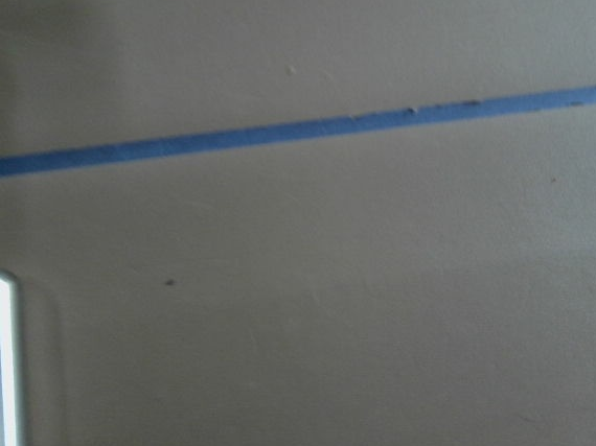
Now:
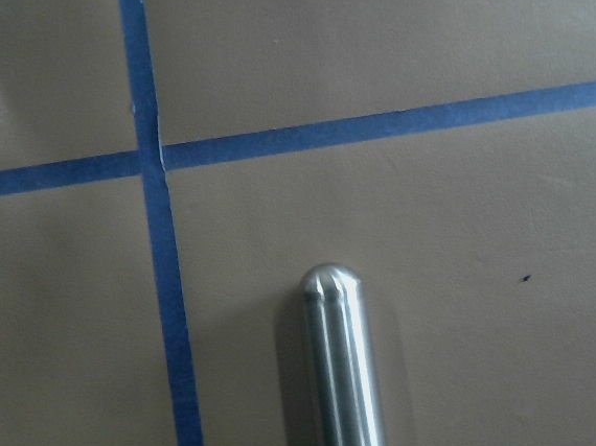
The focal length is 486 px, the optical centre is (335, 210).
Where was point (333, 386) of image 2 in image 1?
out of view
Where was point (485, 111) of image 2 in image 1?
[147, 149]
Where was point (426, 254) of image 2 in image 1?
[88, 262]
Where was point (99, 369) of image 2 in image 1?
out of view
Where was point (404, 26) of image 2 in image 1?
[86, 82]
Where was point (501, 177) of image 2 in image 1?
[156, 201]
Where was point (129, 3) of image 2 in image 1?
out of view
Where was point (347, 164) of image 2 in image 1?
[29, 188]
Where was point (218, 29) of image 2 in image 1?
out of view
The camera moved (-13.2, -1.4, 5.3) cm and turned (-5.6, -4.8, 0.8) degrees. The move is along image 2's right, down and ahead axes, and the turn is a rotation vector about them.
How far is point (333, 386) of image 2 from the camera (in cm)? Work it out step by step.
Same point in image 1: out of view, so can't triangulate
Estimated depth: about 16.9 cm
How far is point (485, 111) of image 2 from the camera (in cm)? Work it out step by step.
Same point in image 1: (147, 149)
Lens distortion: small
Corrected for the turn = (147, 149) rotated by (5.6, 4.8, -0.8) degrees = (189, 105)
Disparity in x = 189 - 485 = -296 px
Pixels from centre = 189 - 335 = -146 px
Depth = (focal length * move right - pixels from centre * move ahead) / disparity = (486 * (-13.2) - (-146) * 5.3) / (-296) = (-6415.2 - (-773.8)) / (-296) = -5641.4 / (-296) = 19.1 cm
